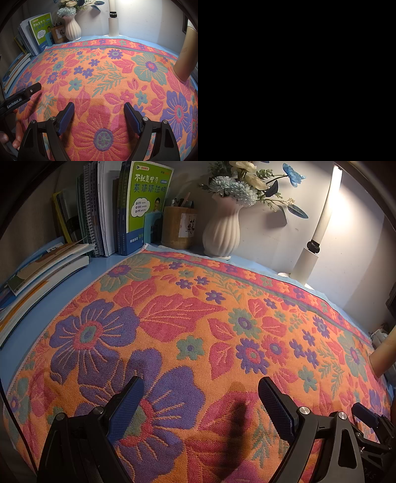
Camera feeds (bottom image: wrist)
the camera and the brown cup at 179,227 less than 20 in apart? yes
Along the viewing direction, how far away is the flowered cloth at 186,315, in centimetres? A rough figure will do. about 18 cm
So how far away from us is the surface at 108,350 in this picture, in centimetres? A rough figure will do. about 13 cm
